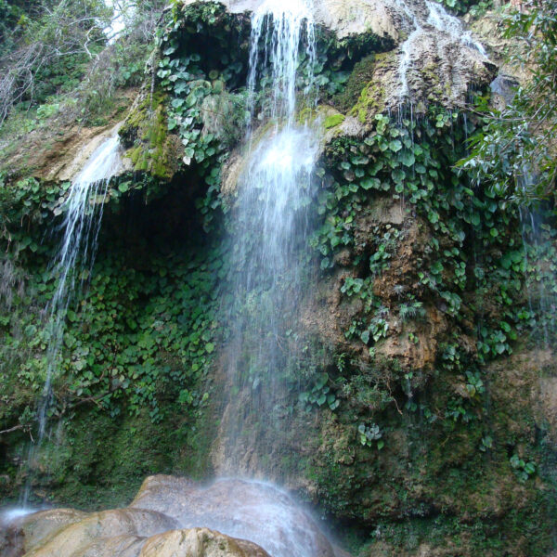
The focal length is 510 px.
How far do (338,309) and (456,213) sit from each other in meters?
1.93

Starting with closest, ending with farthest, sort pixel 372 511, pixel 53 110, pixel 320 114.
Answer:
pixel 372 511
pixel 320 114
pixel 53 110

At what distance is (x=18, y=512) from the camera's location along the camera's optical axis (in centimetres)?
650

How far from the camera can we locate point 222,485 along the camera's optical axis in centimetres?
620

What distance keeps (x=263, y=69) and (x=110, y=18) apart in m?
5.79

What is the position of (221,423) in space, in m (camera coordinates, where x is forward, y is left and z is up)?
(6.95, 0.78, -1.99)

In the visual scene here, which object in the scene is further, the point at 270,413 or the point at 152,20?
the point at 152,20

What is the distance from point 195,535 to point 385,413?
9.58 ft

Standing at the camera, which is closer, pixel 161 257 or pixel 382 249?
pixel 382 249

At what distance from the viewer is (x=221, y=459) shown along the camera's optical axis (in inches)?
264

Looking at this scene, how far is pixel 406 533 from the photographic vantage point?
579 centimetres

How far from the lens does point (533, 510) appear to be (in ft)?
18.6

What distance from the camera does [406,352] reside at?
226 inches

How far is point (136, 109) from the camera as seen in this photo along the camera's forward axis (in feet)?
25.2

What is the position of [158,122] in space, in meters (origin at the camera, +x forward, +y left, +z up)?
(7.36, 1.75, 2.27)

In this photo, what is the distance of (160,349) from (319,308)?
8.95 feet

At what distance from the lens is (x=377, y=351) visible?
5895 millimetres

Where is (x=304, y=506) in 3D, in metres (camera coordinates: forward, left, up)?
(5.96, -0.30, -2.68)

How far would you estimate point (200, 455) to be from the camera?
6.93m

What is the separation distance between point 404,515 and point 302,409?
5.42ft

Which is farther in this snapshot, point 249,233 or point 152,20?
point 152,20

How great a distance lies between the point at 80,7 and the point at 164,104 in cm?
635

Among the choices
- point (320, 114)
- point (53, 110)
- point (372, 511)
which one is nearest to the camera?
point (372, 511)
